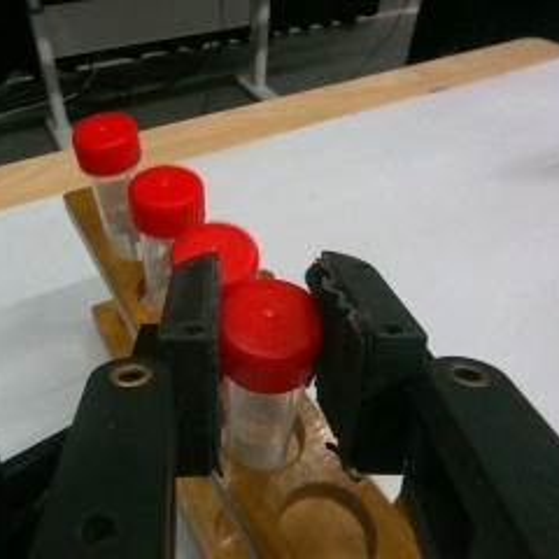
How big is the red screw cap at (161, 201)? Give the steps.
Physical size ≈ 2.0 cm
Edges: (129, 201), (203, 201)
Size in the image = 203 - 129 = 74 px
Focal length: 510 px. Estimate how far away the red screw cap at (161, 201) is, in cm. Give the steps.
Distance = focal length * physical size / size in the image = 510 * 2.0 / 74 = 13.8 cm
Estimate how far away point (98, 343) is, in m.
0.27
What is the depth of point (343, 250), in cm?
32.3
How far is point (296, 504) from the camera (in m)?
0.11
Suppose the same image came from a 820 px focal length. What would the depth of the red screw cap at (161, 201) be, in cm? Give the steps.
Distance = focal length * physical size / size in the image = 820 * 2.0 / 74 = 22.2 cm
